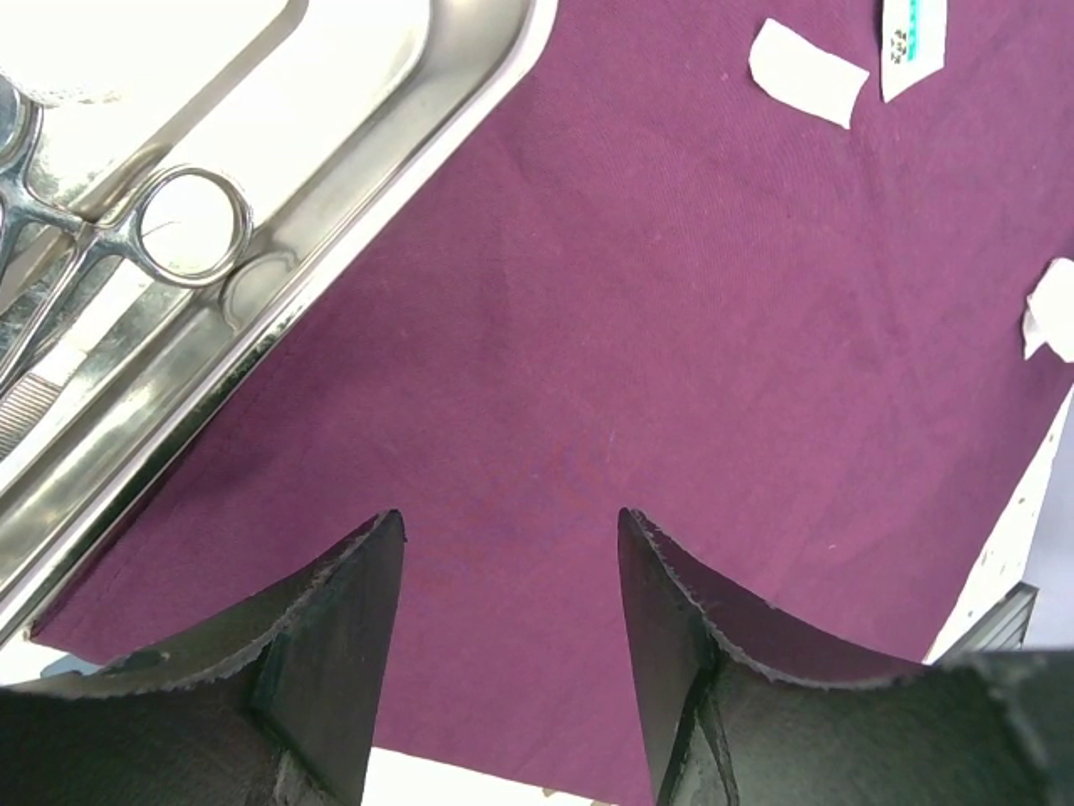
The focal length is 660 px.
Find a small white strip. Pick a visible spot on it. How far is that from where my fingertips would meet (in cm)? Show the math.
Where the fingertips would meet: at (511, 516), depth: about 14.8 cm
Small white strip: at (799, 74), depth: about 25.8 cm
Forward = object depth - fingertip depth = 25.8 - 14.8 = 11.0 cm
Right of the fingertips: about 10.8 cm
Down from the fingertips: about -15.7 cm
Distance = sqrt(forward^2 + right^2 + down^2) = sqrt(11.0^2 + 10.8^2 + (-15.7)^2) = 22.0 cm
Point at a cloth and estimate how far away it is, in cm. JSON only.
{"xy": [702, 306], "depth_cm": 26.4}
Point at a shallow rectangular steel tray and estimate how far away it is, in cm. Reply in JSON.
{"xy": [329, 104], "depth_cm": 16.1}
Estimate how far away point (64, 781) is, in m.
0.05
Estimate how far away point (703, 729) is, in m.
0.08
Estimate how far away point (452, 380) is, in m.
0.20
